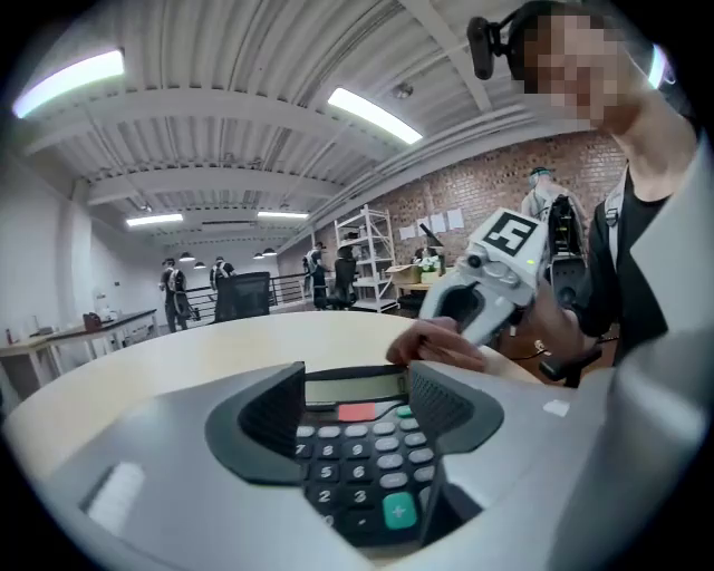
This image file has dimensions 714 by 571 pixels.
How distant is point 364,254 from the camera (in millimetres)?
3499

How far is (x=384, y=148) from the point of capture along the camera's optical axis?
2.447 m

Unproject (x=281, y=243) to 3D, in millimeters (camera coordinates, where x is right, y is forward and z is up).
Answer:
(-2314, 5019, 1239)

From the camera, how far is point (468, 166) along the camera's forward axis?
1.899 m

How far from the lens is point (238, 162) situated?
2.227 m

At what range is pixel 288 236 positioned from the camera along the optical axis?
4.941 metres

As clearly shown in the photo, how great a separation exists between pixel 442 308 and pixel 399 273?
42.81 inches

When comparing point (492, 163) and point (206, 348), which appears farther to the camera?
point (492, 163)

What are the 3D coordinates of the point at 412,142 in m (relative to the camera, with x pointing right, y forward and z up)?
(0.732, 1.689, 1.780)

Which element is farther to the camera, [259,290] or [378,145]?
[378,145]

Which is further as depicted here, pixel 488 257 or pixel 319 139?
pixel 319 139

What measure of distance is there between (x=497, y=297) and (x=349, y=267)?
237.2cm

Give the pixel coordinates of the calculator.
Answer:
(359, 444)

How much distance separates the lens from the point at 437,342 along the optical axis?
129 mm

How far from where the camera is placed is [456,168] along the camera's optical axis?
2.026m

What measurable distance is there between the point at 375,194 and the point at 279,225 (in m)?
3.079

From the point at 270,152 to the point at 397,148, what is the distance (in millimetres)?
2256

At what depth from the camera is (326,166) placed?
299.2 cm
